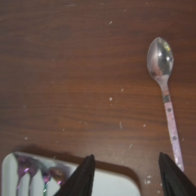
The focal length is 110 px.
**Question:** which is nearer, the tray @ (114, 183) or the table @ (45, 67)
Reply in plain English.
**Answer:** The tray, by the look of it.

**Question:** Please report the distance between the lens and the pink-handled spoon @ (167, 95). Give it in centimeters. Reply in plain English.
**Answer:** The depth is 16.4 cm.

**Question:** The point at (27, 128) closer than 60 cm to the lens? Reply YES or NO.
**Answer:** YES

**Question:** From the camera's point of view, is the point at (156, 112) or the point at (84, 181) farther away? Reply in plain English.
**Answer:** It would be the point at (156, 112).

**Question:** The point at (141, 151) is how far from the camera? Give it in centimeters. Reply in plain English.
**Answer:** Approximately 19.2 cm.

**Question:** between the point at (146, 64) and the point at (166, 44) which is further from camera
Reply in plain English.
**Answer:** The point at (146, 64), I'd say.

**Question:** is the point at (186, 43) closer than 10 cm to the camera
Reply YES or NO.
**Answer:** NO

